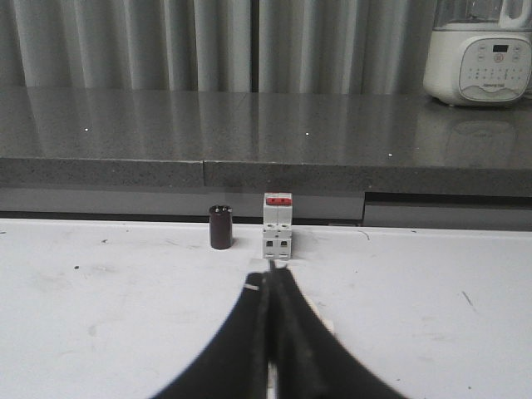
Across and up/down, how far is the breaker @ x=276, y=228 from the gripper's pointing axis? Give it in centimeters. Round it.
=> Go 1 cm right and 15 cm down.
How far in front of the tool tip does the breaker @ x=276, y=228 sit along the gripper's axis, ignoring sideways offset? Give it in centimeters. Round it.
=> 35 cm in the pointing direction.
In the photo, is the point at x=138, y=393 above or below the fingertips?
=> In the photo, the point at x=138, y=393 is below the fingertips.
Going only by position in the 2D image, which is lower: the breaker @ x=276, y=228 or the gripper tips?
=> In the 2D image, the gripper tips appear lower than the breaker @ x=276, y=228.
